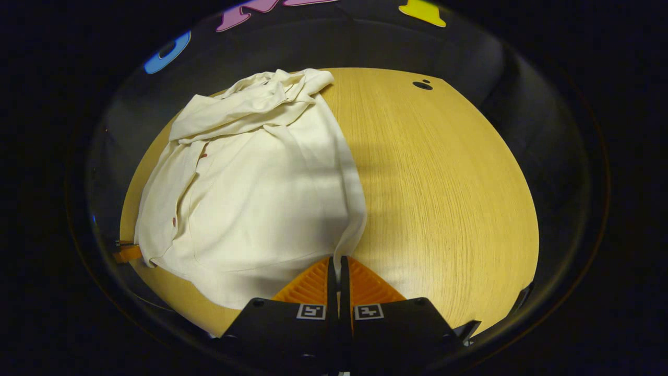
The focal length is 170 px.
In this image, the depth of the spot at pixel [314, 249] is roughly 5.8 inches.
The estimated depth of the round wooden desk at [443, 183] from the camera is 7.1 inches.
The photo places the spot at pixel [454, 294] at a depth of 4.4 inches.
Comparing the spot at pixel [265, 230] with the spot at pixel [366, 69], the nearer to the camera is the spot at pixel [265, 230].
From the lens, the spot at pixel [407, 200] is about 6.8 inches away.
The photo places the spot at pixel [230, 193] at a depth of 7.0 inches.
